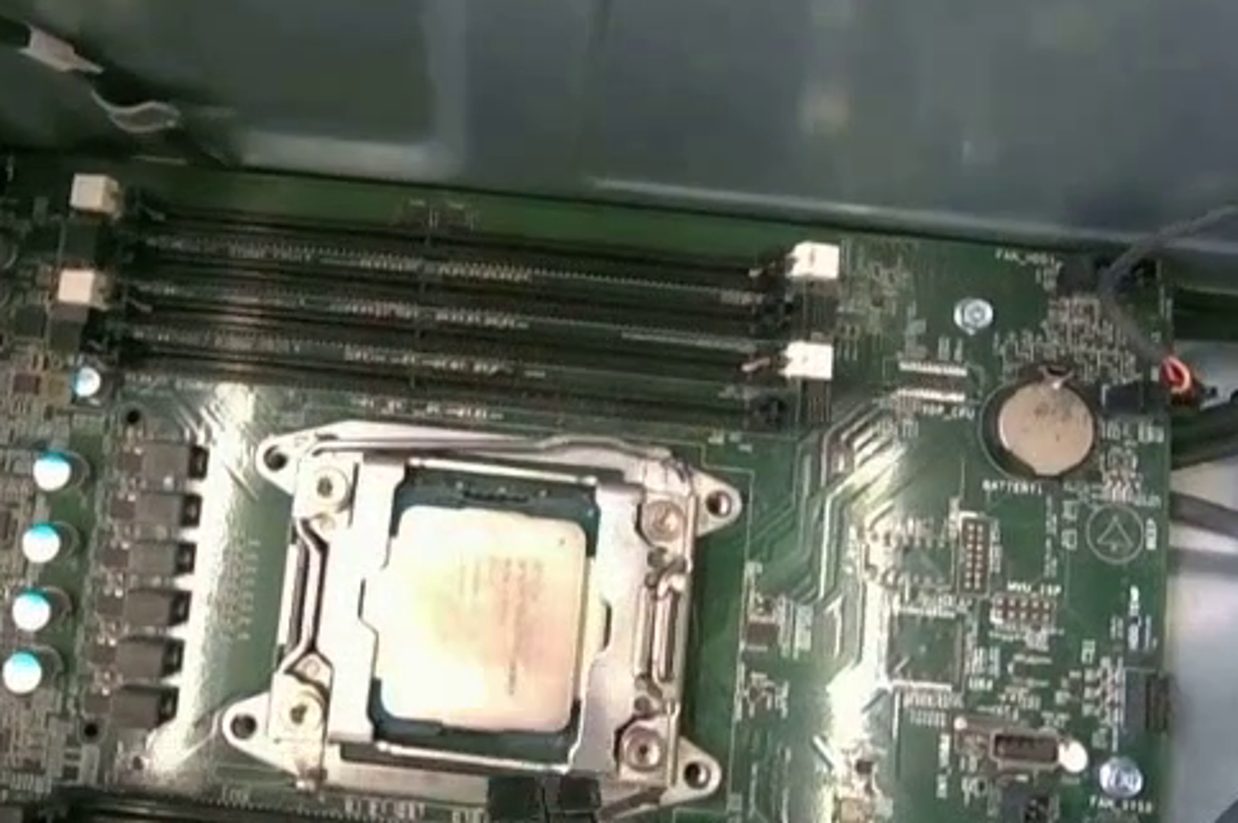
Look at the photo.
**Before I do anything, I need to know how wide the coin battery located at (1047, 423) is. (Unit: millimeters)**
24 millimeters

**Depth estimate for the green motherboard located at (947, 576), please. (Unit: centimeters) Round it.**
21 centimeters

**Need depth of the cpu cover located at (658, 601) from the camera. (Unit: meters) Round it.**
0.21 meters

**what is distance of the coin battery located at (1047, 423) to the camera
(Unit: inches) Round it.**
8 inches

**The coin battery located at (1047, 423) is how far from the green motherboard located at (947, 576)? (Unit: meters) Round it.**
0.04 meters

